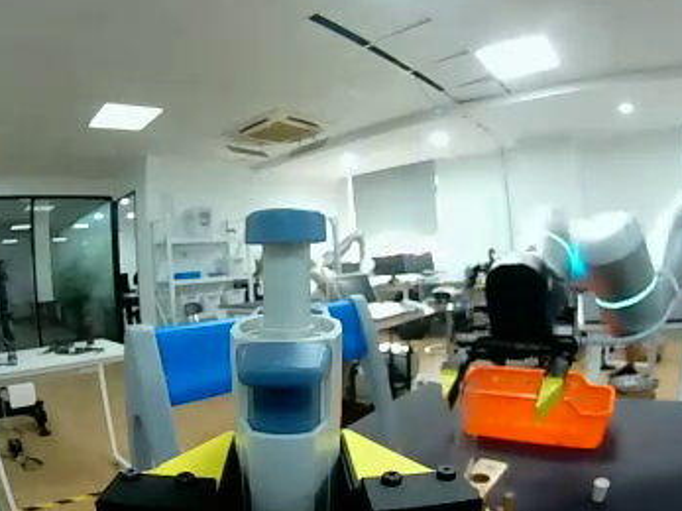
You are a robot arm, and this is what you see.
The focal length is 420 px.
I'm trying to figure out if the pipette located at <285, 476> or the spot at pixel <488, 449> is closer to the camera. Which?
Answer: Going with the pipette located at <285, 476>.
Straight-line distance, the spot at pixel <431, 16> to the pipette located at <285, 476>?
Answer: approx 2.90 m
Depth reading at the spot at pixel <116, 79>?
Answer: 2.73 m.
